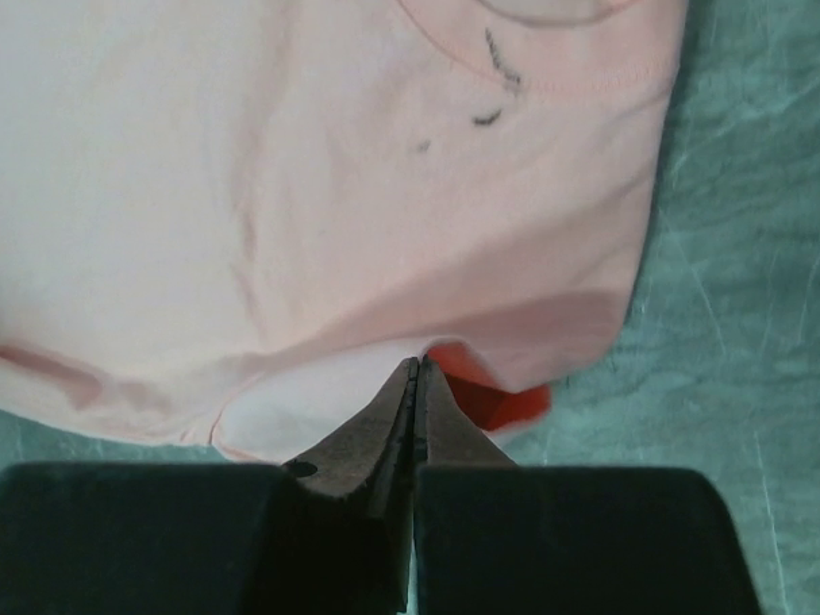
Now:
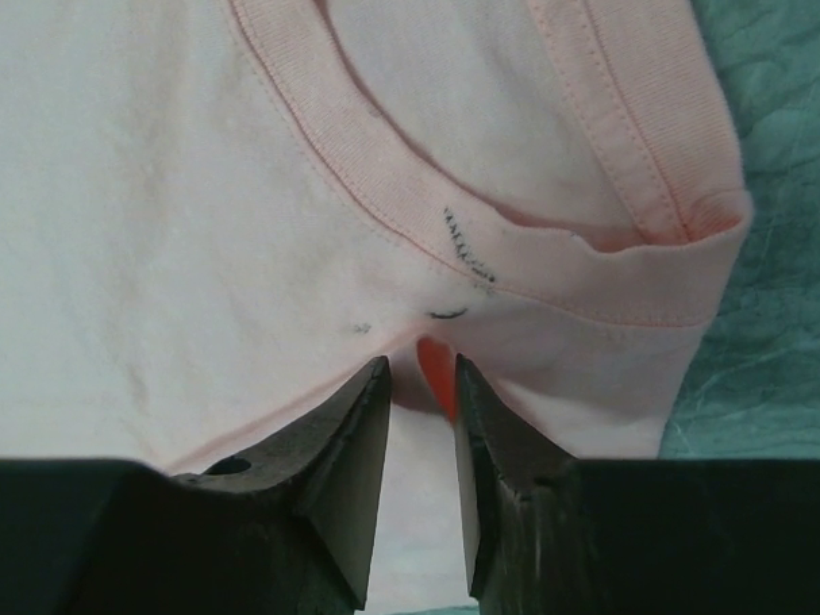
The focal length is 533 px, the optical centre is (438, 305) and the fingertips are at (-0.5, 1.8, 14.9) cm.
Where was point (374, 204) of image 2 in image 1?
[436, 34]
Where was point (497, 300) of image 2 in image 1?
[522, 98]
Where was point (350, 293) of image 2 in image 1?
[416, 116]
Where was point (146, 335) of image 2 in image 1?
[261, 182]
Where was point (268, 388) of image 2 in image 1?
[348, 216]
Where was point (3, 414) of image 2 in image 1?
[145, 275]
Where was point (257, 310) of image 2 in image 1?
[346, 143]
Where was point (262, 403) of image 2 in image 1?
[342, 231]
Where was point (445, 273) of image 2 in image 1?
[484, 84]
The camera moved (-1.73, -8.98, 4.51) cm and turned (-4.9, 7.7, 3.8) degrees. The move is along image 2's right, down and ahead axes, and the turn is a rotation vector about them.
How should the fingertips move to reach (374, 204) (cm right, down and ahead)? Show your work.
Same point in image 1: (436, 34)
Lens distortion: small
With the camera's turn undone = (436, 34) rotated by (4.9, -7.7, -3.8) degrees = (341, -27)
Parallax in y = -27 − 204 = -231 px
Pixels from centre = -27 − 305 = -332 px
Depth = (focal length × move down − pixels from centre × move ahead) / parallax = (533 × (-8.98) − (-332) × 4.51) / (-231) = (-4786.34 − (-1497.32)) / (-231) = -3289.02 / (-231) = 14.2 cm
Right of the camera = (x − centre x) × depth / focal length = (374 − 438) × 14.2 / 533 = -1.7 cm
Down from the camera = (y − centre y) × depth / focal length = (204 − 305) × 14.2 / 533 = -2.7 cm
From the fingertips = (right, down, depth) − fingertips = (-1.7, -2.7, 14.2) − (-0.5, 1.8, 14.9) = (-1.2, -4.5, -0.7) cm
Between the fingers? no
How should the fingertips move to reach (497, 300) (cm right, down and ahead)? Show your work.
Same point in image 1: (522, 98)
Lens distortion: small
With the camera's turn undone = (522, 98) rotated by (4.9, -7.7, -3.8) degrees = (436, 43)
Parallax in y = 43 − 300 = -257 px
Pixels from centre = 43 − 305 = -262 px
Depth = (focal length × move down − pixels from centre × move ahead) / parallax = (533 × (-8.98) − (-262) × 4.51) / (-257) = (-4786.34 − (-1181.62)) / (-257) = -3604.72 / (-257) = 14.0 cm
Right of the camera = (x − centre x) × depth / focal length = (497 − 438) × 14.0 / 533 = 1.5 cm
Down from the camera = (y − centre y) × depth / focal length = (300 − 305) × 14.0 / 533 = -0.1 cm
From the fingertips = (right, down, depth) − fingertips = (1.5, -0.1, 14.0) − (-0.5, 1.8, 14.9) = (2.0, -1.9, -0.9) cm
Between the fingers? no
